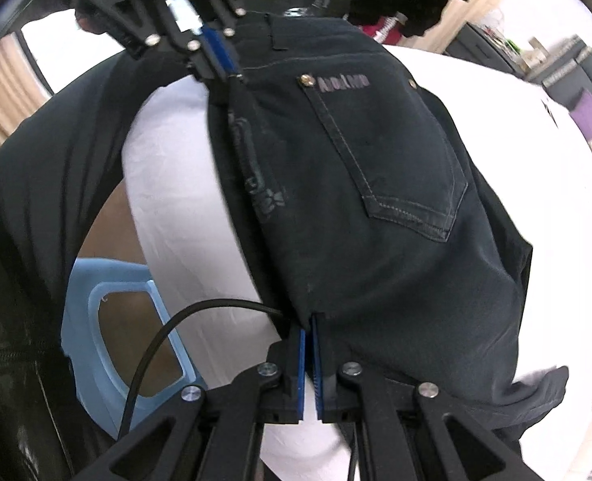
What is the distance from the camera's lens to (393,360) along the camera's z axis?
130 millimetres

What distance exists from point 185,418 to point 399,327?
0.13 metres

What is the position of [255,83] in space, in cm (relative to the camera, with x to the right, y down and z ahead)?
(-2.8, -10.8, 14.6)

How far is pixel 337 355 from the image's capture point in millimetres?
83

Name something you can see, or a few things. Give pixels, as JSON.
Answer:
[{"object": "blue stool", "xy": [114, 339]}]

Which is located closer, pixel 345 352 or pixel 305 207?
pixel 345 352

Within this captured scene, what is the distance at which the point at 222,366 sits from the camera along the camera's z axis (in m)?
0.11

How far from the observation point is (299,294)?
0.12 meters

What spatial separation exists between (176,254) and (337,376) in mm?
96

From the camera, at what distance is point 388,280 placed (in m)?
0.14

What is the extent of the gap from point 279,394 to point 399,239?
0.12m

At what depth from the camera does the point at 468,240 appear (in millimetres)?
169

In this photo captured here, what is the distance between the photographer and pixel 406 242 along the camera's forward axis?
15.0 centimetres

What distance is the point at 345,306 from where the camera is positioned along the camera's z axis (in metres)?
0.13

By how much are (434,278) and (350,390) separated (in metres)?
0.11

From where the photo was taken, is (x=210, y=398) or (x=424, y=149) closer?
(x=210, y=398)

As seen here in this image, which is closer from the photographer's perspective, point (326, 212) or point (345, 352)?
point (345, 352)

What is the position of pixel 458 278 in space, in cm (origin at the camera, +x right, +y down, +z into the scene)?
(11.8, 2.6, 15.4)
